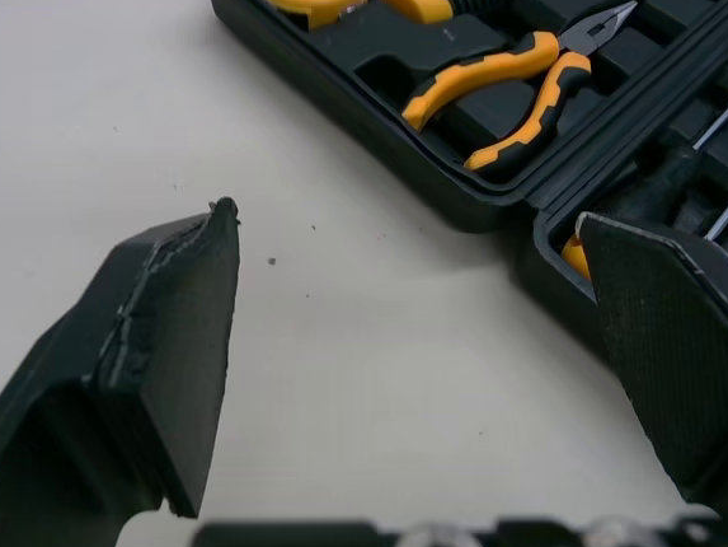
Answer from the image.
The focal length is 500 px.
Q: distance between the spot at pixel (390, 51) and the spot at pixel (571, 260), in centimeters?
Just about 11.9 cm.
What distance is the spot at pixel (390, 51) from the camera at, in centimeters?
I'd estimate 21.8 cm.
dist the spot at pixel (578, 153) to the spot at pixel (671, 332), in centimeters?
Roughly 15.2 cm in a straight line.
Which of the spot at pixel (341, 210) or the spot at pixel (590, 239) is the shorter distance from the camera?
I'd say the spot at pixel (590, 239).
